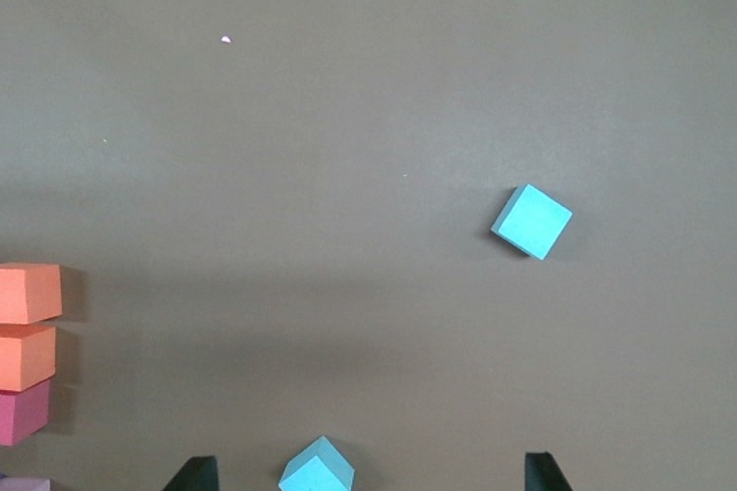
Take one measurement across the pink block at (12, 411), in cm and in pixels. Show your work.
Physical size ≈ 6.1 cm
Endpoints: (12, 393), (12, 444)
Apparent size = 444 - 393 = 51 px
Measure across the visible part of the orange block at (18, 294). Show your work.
Physical size ≈ 6.5 cm
Endpoints: (18, 264), (18, 323)
Apparent size = 323 - 264 = 59 px
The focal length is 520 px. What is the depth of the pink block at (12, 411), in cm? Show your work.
Depth = focal length * physical size / apparent size = 520 * 6.1 / 51 = 62.2 cm
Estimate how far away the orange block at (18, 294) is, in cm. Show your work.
Depth = focal length * physical size / apparent size = 520 * 6.5 / 59 = 57.3 cm
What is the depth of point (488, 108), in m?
0.602
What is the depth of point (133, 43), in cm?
59.9
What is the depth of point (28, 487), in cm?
63.3
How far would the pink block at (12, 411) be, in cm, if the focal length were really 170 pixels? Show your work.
Depth = focal length * physical size / apparent size = 170 * 6.1 / 51 = 20.3 cm
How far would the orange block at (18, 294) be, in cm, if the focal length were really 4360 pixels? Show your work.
Depth = focal length * physical size / apparent size = 4360 * 6.5 / 59 = 480.3 cm
